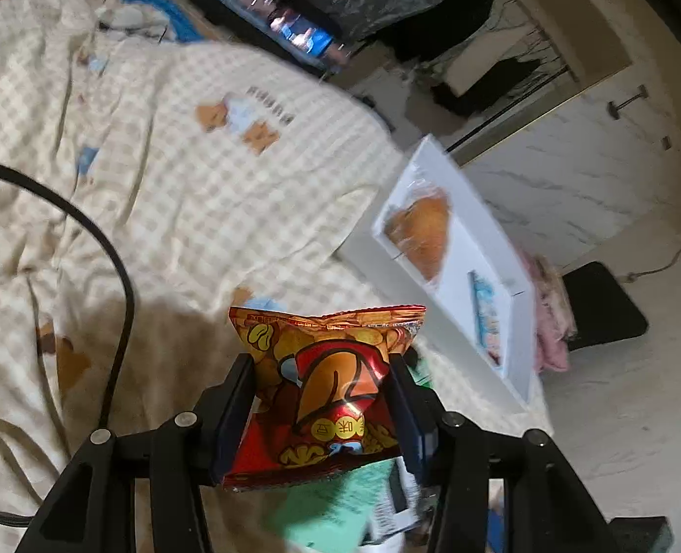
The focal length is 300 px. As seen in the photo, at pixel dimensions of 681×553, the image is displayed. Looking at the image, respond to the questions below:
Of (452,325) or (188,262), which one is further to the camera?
(452,325)

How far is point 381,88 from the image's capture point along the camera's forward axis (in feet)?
4.929

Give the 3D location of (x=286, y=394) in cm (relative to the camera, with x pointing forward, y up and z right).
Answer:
(10.3, -4.3, -1.9)

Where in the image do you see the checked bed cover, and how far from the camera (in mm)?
(178, 194), 188 mm

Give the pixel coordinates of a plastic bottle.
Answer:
(306,32)

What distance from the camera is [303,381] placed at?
0.100m

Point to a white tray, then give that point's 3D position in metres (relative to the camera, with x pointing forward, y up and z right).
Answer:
(468, 224), at (0.356, 0.067, 0.163)

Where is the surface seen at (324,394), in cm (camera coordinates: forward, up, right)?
(9.8, -4.0, -0.5)

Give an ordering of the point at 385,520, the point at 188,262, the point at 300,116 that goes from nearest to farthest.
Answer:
1. the point at 385,520
2. the point at 188,262
3. the point at 300,116

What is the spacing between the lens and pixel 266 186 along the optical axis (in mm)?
220

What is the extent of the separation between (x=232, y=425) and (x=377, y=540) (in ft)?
0.469

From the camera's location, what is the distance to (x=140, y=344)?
129 mm

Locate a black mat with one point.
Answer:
(602, 307)

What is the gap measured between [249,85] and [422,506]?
37.7 centimetres

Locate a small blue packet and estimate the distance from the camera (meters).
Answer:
(488,322), 0.301 meters

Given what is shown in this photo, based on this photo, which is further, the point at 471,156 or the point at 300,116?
the point at 471,156

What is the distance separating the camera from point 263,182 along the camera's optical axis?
22.0 cm

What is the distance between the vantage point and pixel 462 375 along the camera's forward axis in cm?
25.2

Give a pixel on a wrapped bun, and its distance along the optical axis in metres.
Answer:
[419, 234], 0.202 metres

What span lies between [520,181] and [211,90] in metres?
1.262

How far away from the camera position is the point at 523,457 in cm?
6.3

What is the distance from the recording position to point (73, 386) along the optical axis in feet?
0.300

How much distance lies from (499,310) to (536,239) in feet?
3.591
